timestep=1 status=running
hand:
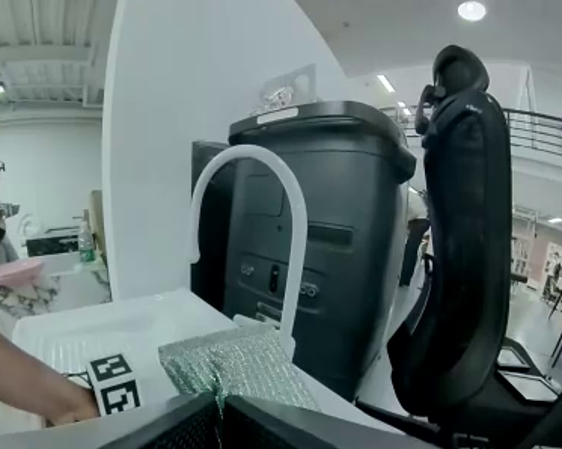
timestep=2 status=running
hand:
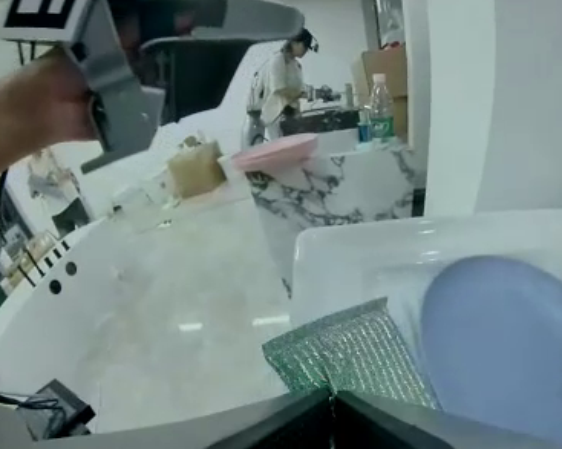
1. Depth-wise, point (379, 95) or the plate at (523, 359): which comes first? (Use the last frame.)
The plate at (523, 359) is nearer the lens.
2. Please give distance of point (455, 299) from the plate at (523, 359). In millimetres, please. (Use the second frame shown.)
About 99 millimetres, straight-line.
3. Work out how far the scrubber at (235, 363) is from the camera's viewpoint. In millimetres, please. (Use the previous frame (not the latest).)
The scrubber at (235, 363) sits about 105 millimetres away.
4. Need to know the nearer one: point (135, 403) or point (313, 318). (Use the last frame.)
Point (313, 318) is nearer the lens.
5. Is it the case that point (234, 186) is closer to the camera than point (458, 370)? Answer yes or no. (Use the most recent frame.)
no
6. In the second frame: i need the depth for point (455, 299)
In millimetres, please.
Roughly 196 millimetres.
